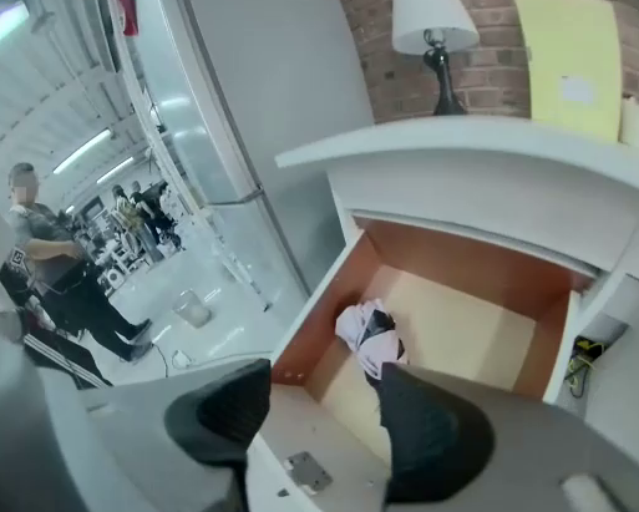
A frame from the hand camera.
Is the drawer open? Yes, it's open.
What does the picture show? A gripper's dark fingertips are in front of an open drawer with a crumpled pink and black fabric item inside, in a large workshop-like room.
How far from the point at pixel (373, 336) is the spot at (218, 178)? Use cm. Roughly is fine. approx. 43 centimetres
Out of the spot at (244, 161) and the spot at (437, 207), which is closer in? the spot at (437, 207)
Which is the more distant of the spot at (218, 178) and the point at pixel (373, 336)? the spot at (218, 178)
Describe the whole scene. A white piece of furniture with an open drawer stands by a brick-patterned wall, with a lamp on top and a crumpled pink and black fabric item in the drawer. The gripper's two dark fingertips are in the foreground, and a tall grey appliance or cabinet stands beside the furniture. On the left, a person stands in a bright room with ceiling lights, with more people and equipment farther back.
